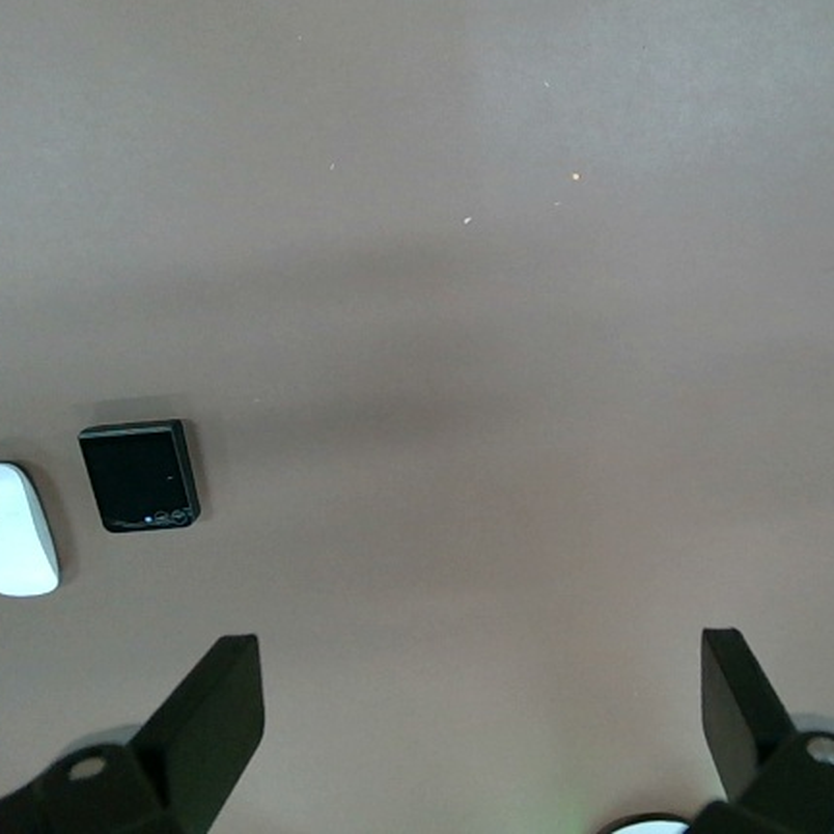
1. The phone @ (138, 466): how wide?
That'd be about 76 mm.
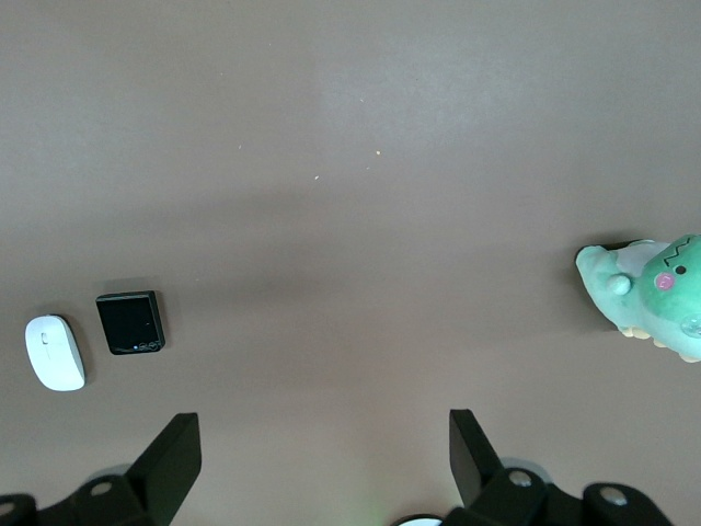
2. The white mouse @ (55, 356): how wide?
That'd be about 59 mm.
